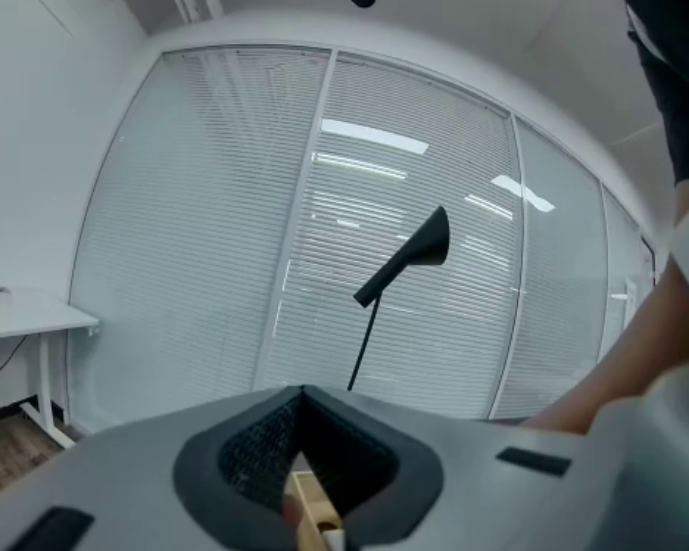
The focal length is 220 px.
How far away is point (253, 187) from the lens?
78.1 cm

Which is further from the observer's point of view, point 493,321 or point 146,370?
point 493,321

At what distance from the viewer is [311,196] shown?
2.688 ft

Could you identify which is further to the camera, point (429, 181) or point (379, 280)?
point (429, 181)

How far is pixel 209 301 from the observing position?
72.9cm

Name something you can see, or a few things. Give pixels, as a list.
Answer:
- holder (314, 539)

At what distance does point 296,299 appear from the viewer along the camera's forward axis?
78.8 centimetres

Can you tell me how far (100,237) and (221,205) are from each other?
24.92 inches

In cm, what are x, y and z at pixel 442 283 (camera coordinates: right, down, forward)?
(39.4, 3.1, 88.9)

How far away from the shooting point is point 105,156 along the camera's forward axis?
640 millimetres

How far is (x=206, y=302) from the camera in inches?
28.62

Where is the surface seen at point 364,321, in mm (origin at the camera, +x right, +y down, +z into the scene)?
(76, 171, 824)

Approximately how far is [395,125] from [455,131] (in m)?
0.32

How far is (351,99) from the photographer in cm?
88.0

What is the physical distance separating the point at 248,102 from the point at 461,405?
1.65m

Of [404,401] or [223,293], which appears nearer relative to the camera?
[223,293]

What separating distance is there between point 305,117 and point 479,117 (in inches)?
36.44

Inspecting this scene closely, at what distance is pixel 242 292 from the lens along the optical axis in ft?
2.48
